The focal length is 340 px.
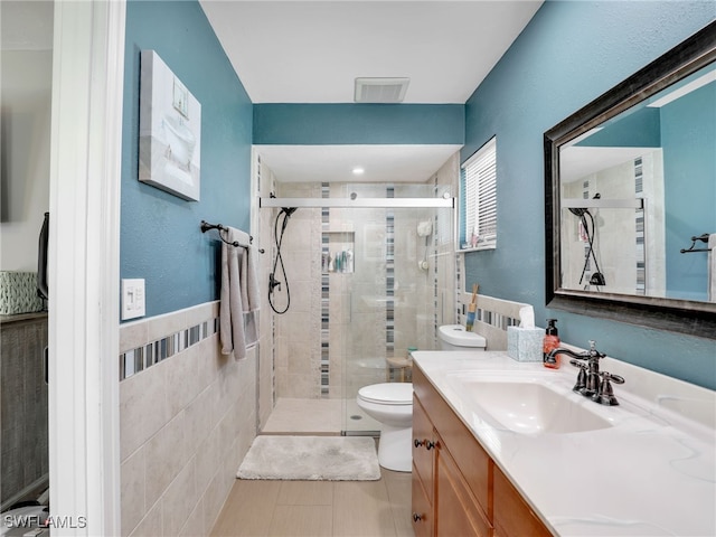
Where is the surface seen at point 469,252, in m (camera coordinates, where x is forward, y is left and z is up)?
(2.43, -0.80, 0.12)

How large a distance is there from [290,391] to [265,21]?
299 centimetres

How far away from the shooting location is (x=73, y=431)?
900 millimetres

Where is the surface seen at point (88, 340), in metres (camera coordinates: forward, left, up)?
(0.89, 0.71, -0.19)

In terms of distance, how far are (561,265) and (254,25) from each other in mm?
1846

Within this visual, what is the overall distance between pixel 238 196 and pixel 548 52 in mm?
1830

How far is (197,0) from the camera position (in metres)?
1.53

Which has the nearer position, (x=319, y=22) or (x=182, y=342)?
(x=182, y=342)

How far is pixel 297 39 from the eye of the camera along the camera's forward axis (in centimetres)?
179

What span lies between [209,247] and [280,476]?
57.5 inches

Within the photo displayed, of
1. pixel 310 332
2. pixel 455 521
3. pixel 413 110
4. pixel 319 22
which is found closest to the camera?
pixel 455 521

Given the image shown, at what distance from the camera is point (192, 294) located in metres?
1.47

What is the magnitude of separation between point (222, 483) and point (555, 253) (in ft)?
6.64

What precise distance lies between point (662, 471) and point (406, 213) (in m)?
2.20

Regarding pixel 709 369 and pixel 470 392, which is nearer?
pixel 709 369

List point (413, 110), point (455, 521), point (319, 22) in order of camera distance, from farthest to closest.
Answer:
1. point (413, 110)
2. point (319, 22)
3. point (455, 521)

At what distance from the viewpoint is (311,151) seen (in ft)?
8.61

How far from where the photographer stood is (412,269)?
8.79 ft

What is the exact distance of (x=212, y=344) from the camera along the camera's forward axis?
1.66 meters

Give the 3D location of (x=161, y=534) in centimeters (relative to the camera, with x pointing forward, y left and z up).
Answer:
(121, 71, -96)

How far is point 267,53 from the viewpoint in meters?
1.91

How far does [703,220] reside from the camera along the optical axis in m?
0.82

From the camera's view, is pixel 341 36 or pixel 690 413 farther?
pixel 341 36
